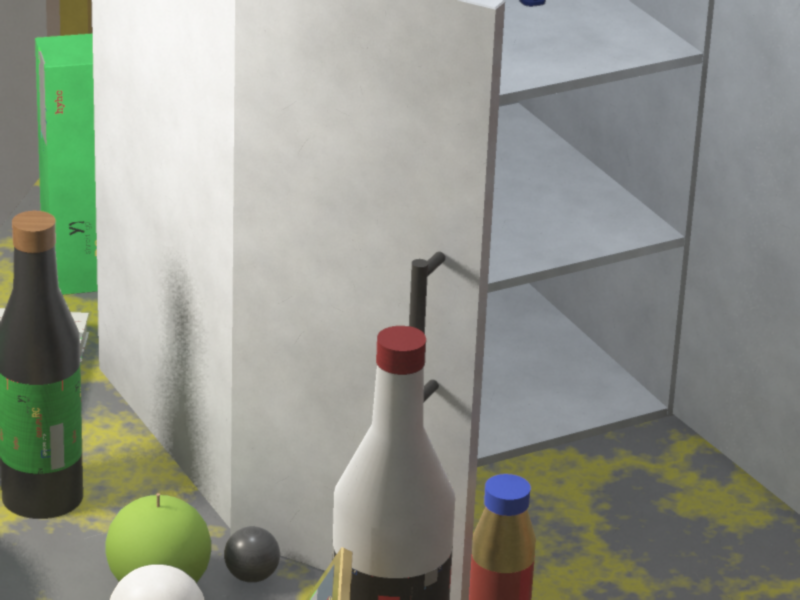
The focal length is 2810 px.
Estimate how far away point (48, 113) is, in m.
2.243
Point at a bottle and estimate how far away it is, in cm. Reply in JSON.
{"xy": [397, 487], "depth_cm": 172.6}
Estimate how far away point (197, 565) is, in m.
1.946
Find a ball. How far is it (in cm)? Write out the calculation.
Position in the image: (252, 554)
Edges: (252, 526), (252, 582)
Apparent span = 582 - 526 = 56 px
Physical span ≈ 3.9 cm
Depth = focal length · physical span / apparent span = 2810 · 3.9 / 56 = 195.7 cm
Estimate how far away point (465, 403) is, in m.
1.876
